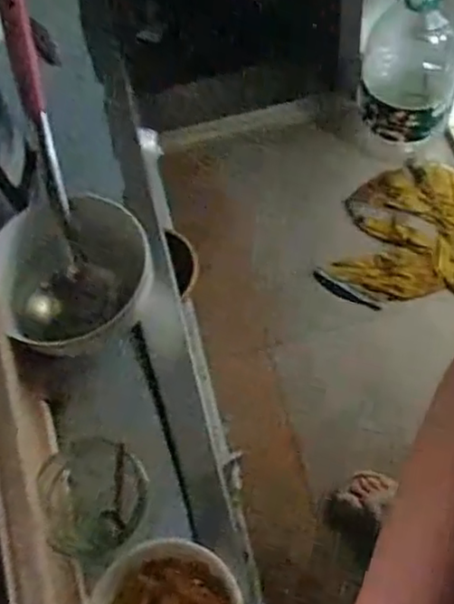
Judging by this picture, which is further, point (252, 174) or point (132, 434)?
point (252, 174)

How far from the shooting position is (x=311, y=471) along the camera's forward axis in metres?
1.450

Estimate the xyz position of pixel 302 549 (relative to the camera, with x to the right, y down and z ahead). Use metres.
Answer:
(0.136, 0.445, 1.193)

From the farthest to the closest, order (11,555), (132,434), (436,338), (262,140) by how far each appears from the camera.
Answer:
(262,140) > (436,338) > (132,434) > (11,555)

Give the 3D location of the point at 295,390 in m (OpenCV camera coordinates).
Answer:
(0.151, 0.195, 1.457)

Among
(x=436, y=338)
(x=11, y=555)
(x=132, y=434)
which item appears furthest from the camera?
(x=436, y=338)

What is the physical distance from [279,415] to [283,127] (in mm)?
686

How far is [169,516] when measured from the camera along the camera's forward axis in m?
0.594

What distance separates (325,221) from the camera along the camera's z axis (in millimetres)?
1551

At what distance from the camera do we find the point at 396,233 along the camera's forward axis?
154.0 cm

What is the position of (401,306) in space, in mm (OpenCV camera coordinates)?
(394, 9, 1474)

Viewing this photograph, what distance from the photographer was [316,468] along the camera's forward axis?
1455mm

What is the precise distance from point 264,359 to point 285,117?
1.922 ft

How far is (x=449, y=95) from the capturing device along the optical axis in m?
1.461

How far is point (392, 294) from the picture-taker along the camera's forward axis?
1490mm

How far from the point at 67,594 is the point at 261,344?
0.961 meters

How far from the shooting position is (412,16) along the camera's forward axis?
133.8cm

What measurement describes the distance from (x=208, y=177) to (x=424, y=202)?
1.719 feet

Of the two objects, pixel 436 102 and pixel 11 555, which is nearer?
pixel 11 555

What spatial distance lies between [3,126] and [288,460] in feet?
3.416

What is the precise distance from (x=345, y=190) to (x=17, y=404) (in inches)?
46.94

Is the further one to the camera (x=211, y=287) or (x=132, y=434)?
(x=211, y=287)

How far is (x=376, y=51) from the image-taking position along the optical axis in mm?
1438
